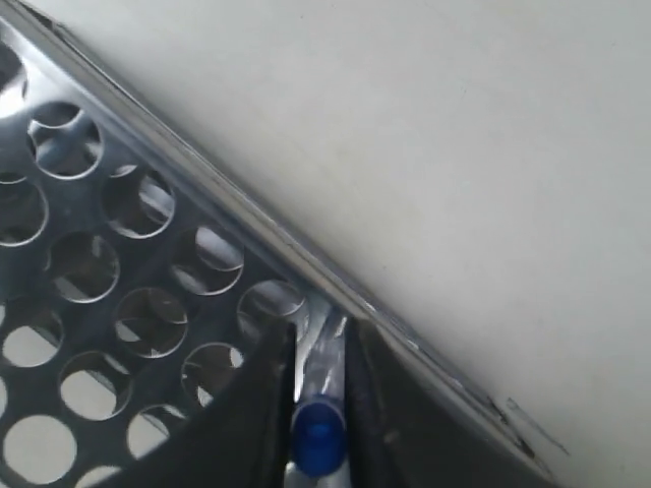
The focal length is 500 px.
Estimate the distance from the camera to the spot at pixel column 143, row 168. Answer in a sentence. From the viewpoint of this photo, the spot at pixel column 143, row 168 is 14.9 centimeters away.
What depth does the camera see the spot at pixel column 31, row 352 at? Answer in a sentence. The spot at pixel column 31, row 352 has a depth from the camera of 20.8 centimeters.
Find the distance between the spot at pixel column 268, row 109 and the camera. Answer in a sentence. By my estimate, the spot at pixel column 268, row 109 is 23.3 centimeters from the camera.
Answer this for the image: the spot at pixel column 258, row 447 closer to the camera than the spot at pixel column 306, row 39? Yes.
